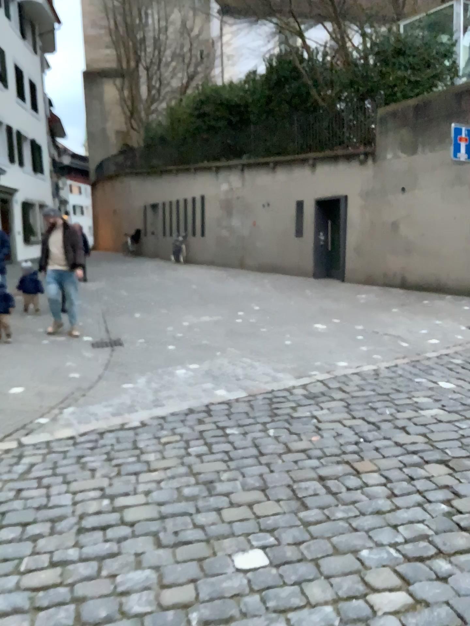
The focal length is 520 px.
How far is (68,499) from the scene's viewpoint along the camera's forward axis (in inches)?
105

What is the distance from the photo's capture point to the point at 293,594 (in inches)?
74.5

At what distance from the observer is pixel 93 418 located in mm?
3842

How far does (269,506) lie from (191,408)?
1.56 meters

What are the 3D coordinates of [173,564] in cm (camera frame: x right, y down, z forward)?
(-24, 104, 210)

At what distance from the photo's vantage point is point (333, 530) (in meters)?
2.29

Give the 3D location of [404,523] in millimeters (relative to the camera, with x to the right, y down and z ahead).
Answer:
(753, 964, 2320)

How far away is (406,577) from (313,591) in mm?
364

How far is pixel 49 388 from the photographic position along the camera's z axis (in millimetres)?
4527

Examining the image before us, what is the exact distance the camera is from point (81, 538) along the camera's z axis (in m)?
2.32

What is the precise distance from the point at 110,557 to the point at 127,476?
2.41 feet

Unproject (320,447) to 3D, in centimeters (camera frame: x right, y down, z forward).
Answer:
(52, 86, 317)

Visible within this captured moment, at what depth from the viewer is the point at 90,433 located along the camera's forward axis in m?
3.58

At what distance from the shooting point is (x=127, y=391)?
14.5ft

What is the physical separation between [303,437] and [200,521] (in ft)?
3.62

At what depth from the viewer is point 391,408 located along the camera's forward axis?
12.4 feet
